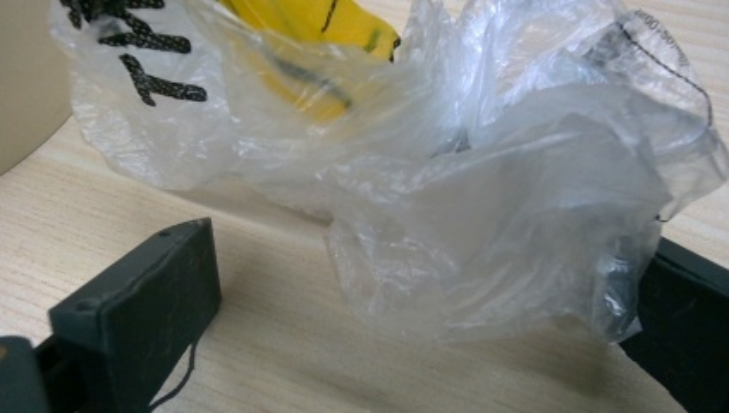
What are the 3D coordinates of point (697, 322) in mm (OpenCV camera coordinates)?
(53, 19, 59)

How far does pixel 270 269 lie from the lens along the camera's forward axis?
0.330 feet

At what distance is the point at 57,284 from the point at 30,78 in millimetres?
65

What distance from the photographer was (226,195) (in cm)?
11.1

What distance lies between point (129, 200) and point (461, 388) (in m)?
0.105

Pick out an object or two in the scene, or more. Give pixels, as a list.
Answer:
- crumpled clear bag (499, 188)

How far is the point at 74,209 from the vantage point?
0.359 feet

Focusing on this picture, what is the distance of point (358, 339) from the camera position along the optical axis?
9.2 centimetres

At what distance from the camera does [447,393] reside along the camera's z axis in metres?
0.087

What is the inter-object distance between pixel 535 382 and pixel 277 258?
0.234ft

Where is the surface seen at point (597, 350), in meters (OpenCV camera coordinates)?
(0.057, 0.035, 0.091)

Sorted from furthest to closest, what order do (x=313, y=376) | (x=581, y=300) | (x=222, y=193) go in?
(x=222, y=193), (x=313, y=376), (x=581, y=300)

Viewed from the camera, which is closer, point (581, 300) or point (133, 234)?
point (581, 300)

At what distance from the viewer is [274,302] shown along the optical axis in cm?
9.7

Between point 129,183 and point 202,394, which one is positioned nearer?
point 202,394

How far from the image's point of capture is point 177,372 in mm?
85

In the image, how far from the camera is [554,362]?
0.090 m

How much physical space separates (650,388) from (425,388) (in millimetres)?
52
